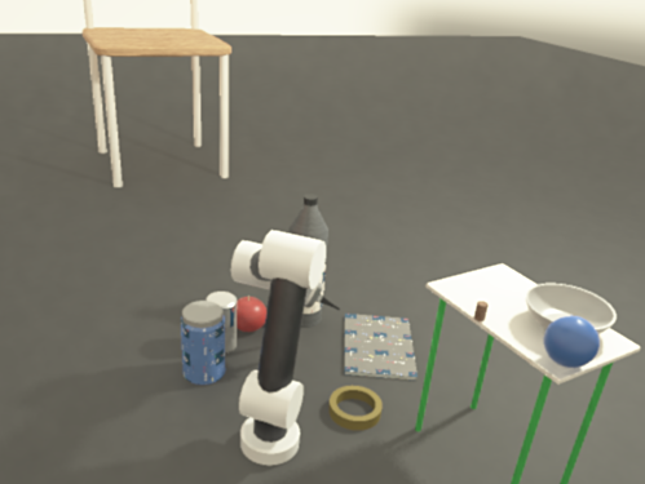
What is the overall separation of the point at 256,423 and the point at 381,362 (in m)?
0.367

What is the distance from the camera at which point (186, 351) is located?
1.177m

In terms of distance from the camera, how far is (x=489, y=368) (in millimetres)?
1326

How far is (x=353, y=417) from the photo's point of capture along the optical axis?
112.0 centimetres

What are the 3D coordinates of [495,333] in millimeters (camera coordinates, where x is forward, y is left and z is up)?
(895, -255, -136)

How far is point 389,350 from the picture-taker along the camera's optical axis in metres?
1.342

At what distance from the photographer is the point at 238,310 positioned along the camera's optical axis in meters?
1.347

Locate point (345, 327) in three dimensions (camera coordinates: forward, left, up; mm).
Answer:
(1412, -54, -200)

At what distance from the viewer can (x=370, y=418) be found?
112.0 centimetres

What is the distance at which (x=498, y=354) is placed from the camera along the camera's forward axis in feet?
4.516

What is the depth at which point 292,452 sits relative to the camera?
1043mm

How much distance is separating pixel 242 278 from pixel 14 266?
2.600 feet

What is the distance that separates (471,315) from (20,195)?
1.618m

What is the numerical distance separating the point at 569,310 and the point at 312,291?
47.3 cm

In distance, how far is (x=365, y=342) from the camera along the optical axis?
4.467ft

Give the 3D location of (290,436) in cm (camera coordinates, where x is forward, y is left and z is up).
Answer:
(104.9, 5.6, -34.1)

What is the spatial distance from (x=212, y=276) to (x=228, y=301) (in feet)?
1.126
